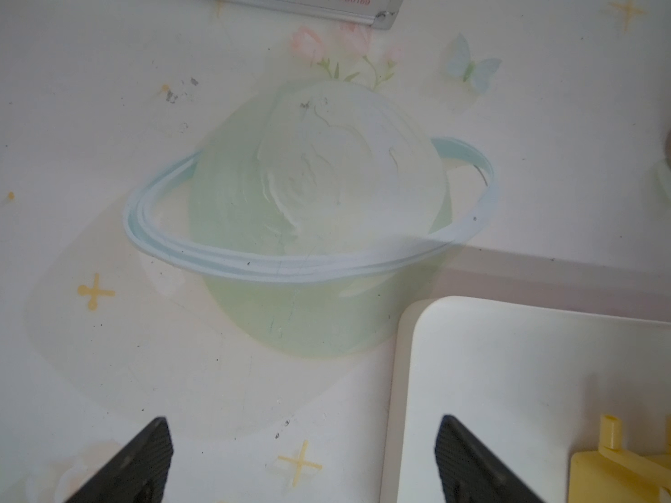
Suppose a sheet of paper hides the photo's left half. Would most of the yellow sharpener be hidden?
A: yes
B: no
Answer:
B
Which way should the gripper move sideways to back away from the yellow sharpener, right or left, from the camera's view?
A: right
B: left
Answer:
B
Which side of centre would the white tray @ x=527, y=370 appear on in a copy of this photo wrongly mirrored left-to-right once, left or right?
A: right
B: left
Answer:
B
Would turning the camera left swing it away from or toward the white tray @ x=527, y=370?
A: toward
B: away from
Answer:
B
